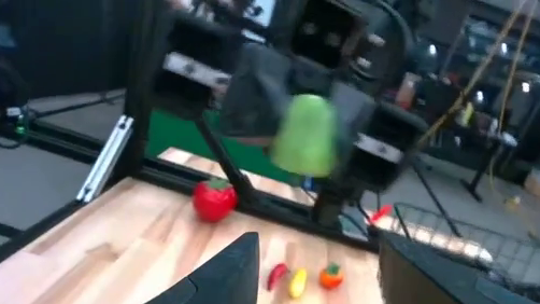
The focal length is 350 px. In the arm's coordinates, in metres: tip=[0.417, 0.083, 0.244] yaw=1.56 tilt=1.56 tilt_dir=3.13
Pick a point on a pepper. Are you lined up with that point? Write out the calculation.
Pepper: pixel (298, 284)
Going straight down, the gripper lands: below the image
Offset right in the image ≈ 0.061 m
Offset up in the image ≈ 0.302 m
Image right, in the arm's axes = (cos(yaw), sin(yaw)) = (cos(1.56), sin(1.56)) = (0.011, 1.000)
Image up, in the arm's axes = (-sin(yaw), cos(yaw)) = (-1.000, 0.011)
Move = offset right × image right + offset up × image up = 0.061 × (0.011, 1.000) + 0.302 × (-1.000, 0.011) = (-0.301, 0.064) m
New position = tip + move = (0.417, 0.083) + (-0.301, 0.064) = (0.116, 0.147) m
Distance to move = √((-0.301)² + 0.064²) = 0.308 m
Lined up (within 0.02 m)? 0.308 ≥ 0.02, so no
